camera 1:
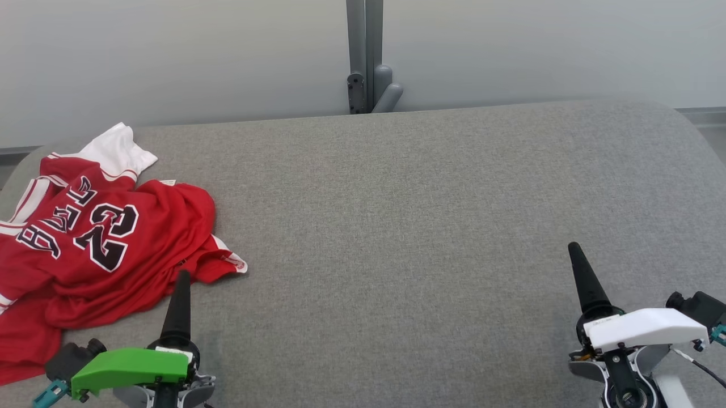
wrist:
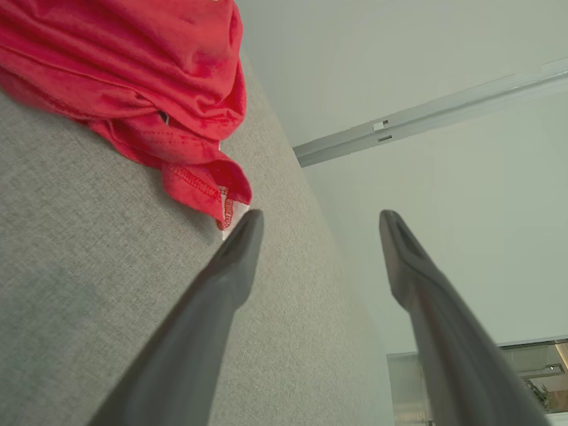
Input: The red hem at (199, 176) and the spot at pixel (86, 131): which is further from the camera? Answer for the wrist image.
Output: the red hem at (199, 176)
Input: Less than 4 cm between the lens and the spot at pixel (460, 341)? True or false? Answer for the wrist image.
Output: false
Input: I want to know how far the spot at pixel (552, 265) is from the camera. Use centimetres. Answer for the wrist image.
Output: 73.3 cm
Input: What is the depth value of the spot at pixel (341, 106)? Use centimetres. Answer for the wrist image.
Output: 66.2 cm
